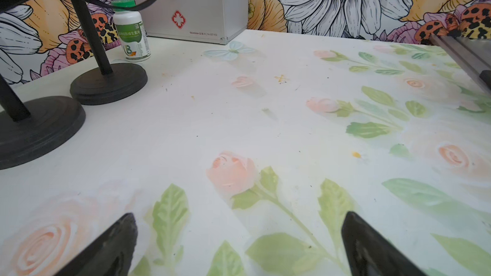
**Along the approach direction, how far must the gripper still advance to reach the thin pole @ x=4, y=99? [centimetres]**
16 centimetres

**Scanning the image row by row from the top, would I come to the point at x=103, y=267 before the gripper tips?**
no

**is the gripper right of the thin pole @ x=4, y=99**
yes

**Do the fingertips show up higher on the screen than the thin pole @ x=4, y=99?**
no

